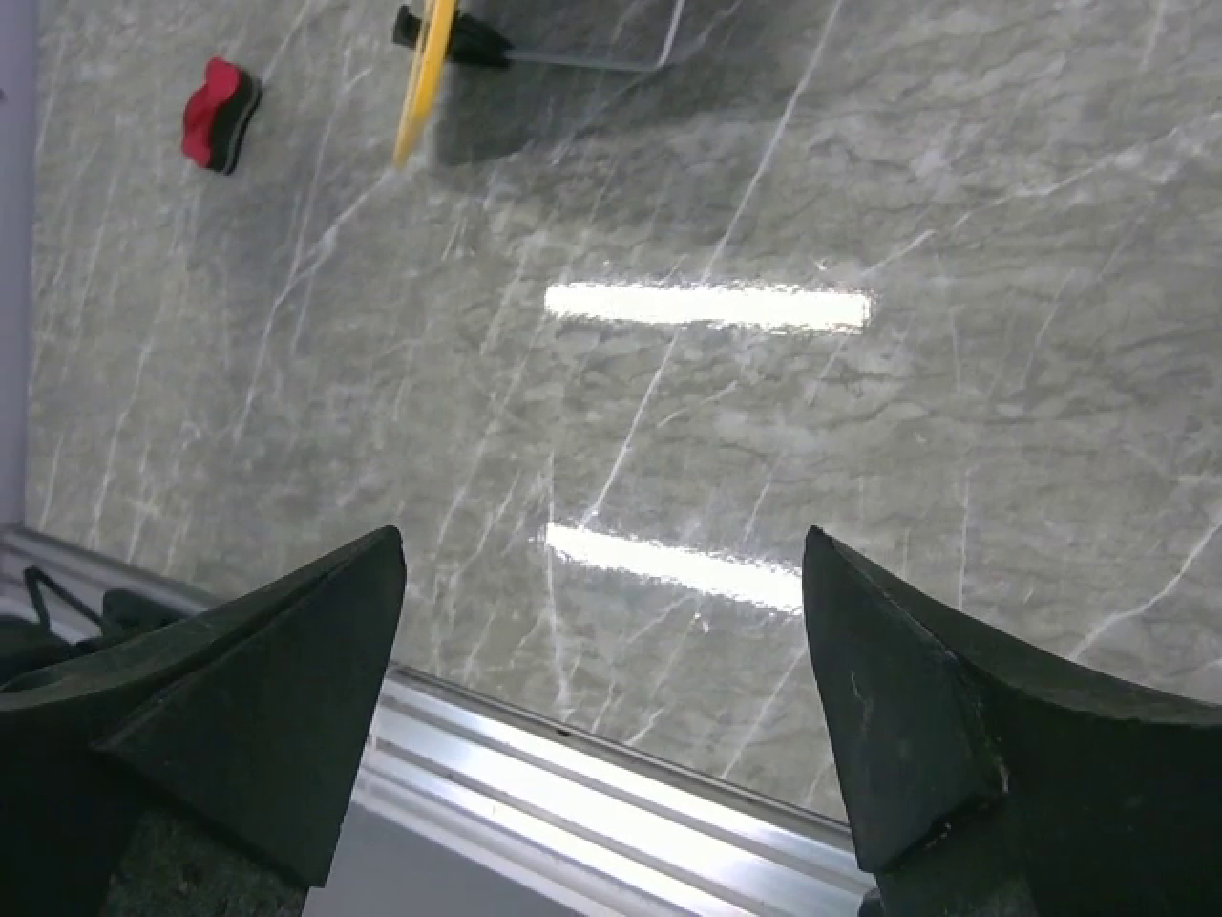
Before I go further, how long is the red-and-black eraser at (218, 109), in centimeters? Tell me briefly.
Around 7.1 cm, longest side.
